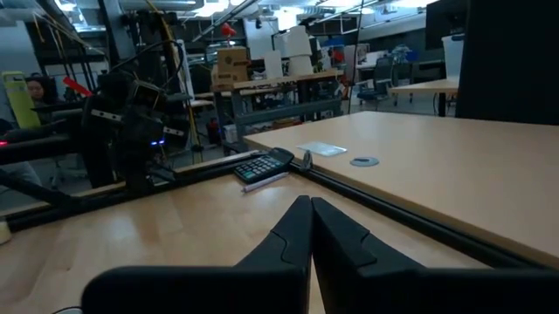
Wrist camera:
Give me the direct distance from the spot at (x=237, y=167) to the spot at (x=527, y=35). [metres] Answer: That's roughly 1.132 metres.
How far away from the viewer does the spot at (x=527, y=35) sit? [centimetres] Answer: 101.4 centimetres from the camera.
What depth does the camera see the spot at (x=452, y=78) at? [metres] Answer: Close to 1.648 metres.
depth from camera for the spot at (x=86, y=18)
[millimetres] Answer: 4227 millimetres or so.
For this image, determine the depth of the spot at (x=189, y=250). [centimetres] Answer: I'd say 44.9 centimetres.
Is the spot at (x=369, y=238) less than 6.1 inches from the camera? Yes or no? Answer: Yes
